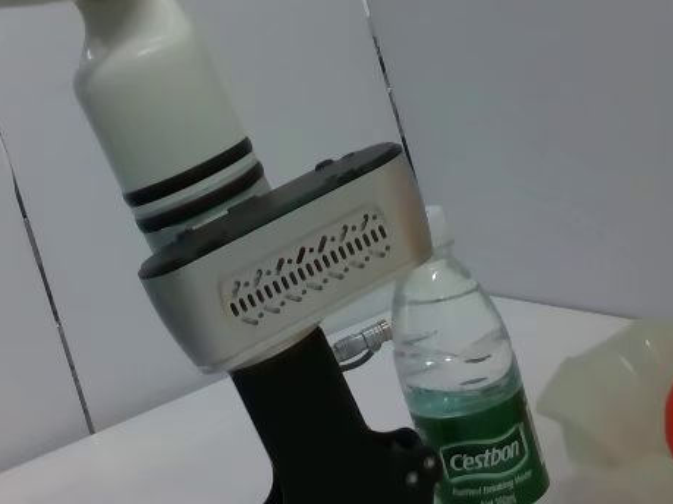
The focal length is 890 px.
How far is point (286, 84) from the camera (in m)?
0.929
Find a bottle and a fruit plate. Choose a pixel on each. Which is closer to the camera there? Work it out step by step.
Bottle: pixel (456, 361), depth ≈ 43.7 cm
Fruit plate: pixel (606, 394), depth ≈ 51.4 cm
Comparison: 43.7 < 51.4
Closer to the camera: bottle
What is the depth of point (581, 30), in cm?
69.5
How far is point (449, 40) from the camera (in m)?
0.849
